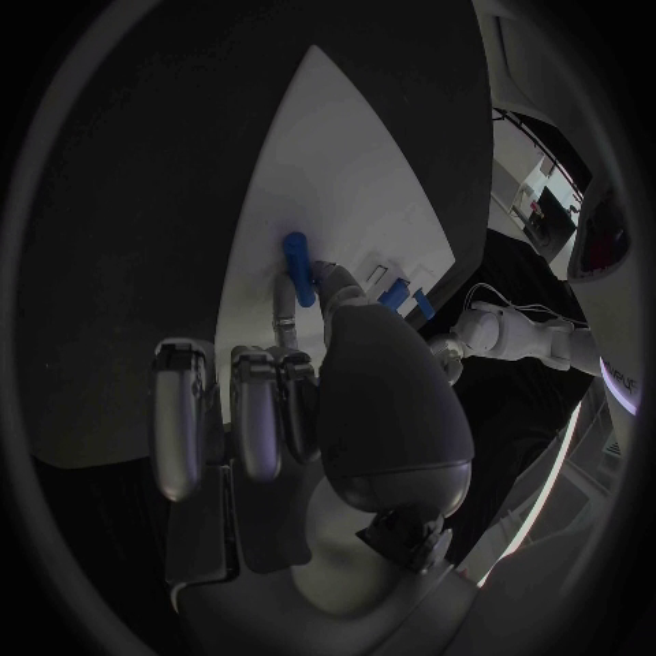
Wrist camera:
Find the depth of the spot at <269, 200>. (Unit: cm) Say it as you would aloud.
Eight centimetres.

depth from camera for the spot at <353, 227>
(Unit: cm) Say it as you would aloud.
Twelve centimetres.

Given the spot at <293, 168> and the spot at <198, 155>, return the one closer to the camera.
The spot at <198, 155>.

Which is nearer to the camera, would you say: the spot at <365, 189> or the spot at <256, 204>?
The spot at <256, 204>.

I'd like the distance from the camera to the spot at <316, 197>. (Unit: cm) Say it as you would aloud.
Nine centimetres.

